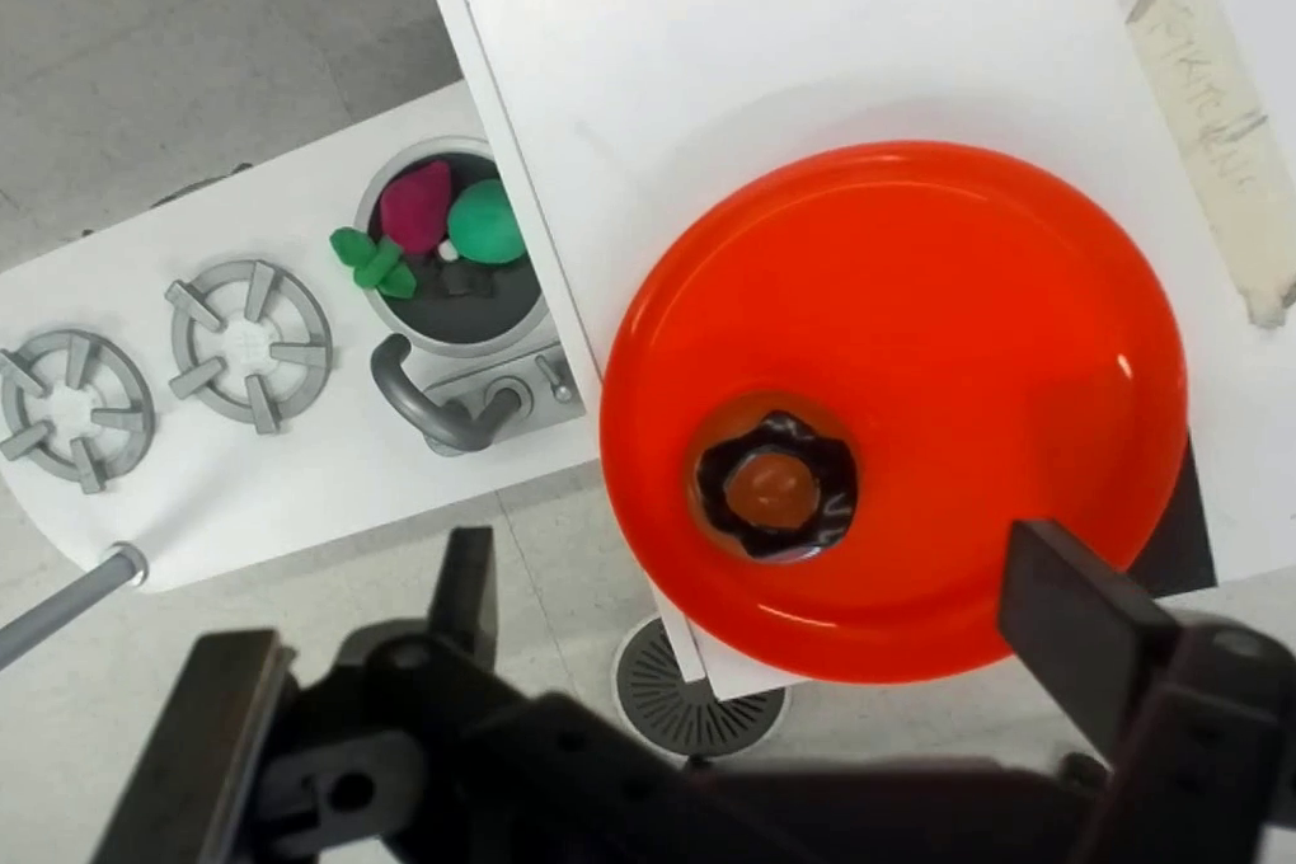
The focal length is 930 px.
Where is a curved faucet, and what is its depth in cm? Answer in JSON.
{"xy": [459, 430], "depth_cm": 59.8}
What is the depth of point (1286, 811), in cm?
11.5
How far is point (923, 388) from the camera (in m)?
0.319
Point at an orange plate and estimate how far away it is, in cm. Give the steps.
Position in the image: (905, 287)
Edges: (656, 581), (1125, 235)
Size in pixels = √((1125 − 656)² + (581 − 235)²) = 583 px
Actual size ≈ 18.3 cm
Distance from the camera = focal length × actual size ÷ size in pixels = 930 × 18.3 ÷ 583 = 29.2 cm
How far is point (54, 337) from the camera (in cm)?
75.6
